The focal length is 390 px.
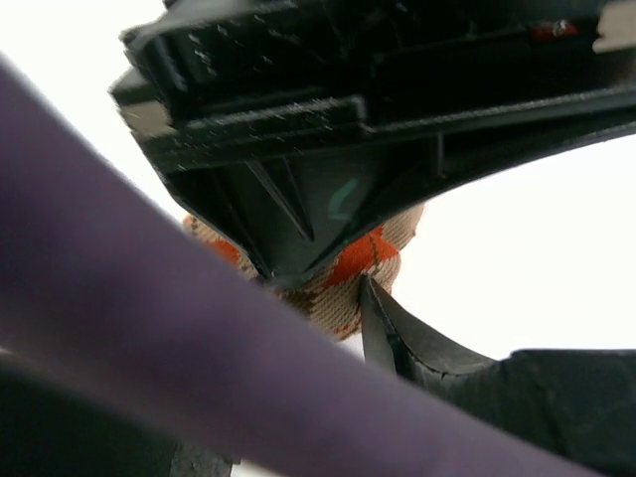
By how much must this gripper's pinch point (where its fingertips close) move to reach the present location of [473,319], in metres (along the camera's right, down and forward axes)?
(0.090, 0.029, 0.074)

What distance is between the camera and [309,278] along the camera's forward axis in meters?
0.14

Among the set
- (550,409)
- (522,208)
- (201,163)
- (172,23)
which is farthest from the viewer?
(522,208)

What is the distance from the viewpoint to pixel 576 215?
0.723 ft

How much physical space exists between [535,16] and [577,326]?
0.24 m

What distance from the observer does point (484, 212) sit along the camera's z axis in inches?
8.15

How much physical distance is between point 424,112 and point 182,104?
0.152 feet

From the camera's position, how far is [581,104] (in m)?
0.07

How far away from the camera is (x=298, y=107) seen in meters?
0.07

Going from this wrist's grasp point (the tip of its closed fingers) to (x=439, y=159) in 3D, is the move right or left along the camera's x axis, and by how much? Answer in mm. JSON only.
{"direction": "right", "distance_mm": 30}

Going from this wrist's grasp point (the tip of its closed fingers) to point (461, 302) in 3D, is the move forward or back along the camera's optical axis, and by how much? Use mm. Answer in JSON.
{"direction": "forward", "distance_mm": 69}

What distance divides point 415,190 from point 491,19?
0.131 feet

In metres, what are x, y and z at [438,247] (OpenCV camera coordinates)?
(0.060, 0.006, 0.206)

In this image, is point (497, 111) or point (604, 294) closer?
point (497, 111)

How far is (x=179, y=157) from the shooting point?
85mm

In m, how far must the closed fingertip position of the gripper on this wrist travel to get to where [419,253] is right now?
0.08

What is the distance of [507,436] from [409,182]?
6.8cm

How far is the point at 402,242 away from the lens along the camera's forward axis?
0.17 m

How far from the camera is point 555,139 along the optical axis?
0.07m

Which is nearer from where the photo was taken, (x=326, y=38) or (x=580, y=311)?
(x=326, y=38)

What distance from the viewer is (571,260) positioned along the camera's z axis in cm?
22.8

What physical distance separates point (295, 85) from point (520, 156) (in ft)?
0.15

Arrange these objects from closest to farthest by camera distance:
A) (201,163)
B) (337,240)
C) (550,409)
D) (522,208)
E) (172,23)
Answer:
(550,409) → (172,23) → (201,163) → (337,240) → (522,208)

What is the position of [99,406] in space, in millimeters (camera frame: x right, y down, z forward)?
(-29, 22, 49)

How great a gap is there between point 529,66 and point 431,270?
150mm

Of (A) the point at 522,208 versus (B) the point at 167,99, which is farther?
(A) the point at 522,208

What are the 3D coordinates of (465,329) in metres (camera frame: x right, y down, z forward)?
(0.080, 0.053, 0.223)
